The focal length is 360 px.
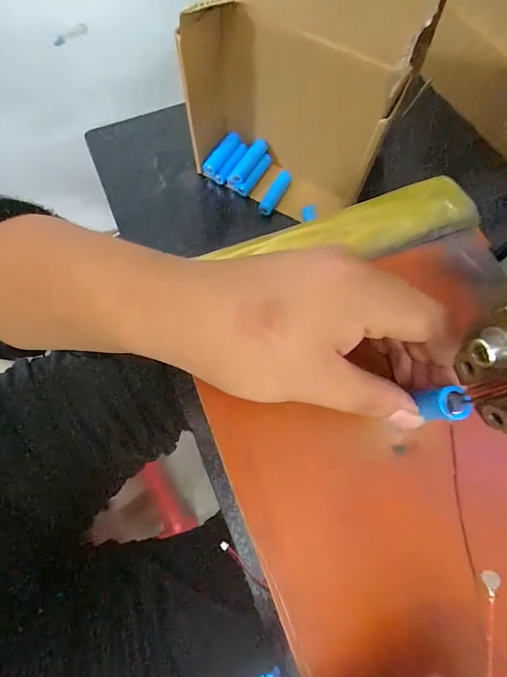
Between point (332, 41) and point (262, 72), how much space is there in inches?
2.50

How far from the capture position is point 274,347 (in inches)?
5.67

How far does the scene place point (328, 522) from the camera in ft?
0.625

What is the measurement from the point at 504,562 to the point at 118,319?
0.229 metres

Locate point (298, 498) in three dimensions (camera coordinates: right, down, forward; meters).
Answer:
(0.024, 0.087, 0.195)

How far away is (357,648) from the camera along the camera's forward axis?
0.166 metres

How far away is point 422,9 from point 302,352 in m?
0.235

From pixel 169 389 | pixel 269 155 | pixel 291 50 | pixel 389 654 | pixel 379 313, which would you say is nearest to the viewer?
pixel 379 313

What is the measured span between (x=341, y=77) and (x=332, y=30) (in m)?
0.052

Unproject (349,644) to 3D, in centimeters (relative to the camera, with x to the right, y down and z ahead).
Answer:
(4.5, 14.3, 16.7)

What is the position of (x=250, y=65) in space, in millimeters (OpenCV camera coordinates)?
(-2, -224, 295)

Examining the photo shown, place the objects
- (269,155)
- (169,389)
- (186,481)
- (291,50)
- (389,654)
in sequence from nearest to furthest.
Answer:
(389,654), (291,50), (269,155), (169,389), (186,481)

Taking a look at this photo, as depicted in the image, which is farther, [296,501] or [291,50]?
[291,50]

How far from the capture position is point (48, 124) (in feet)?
1.871

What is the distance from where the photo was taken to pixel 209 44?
0.924 feet

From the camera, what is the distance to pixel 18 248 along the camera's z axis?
18.5 cm

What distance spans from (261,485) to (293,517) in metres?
0.024

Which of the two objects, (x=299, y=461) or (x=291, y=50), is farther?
(x=291, y=50)

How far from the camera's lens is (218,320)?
0.151 m

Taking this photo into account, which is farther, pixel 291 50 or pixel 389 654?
pixel 291 50

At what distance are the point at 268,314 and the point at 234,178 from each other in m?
0.272

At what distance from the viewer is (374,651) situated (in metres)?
0.164

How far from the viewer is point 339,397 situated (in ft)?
0.505
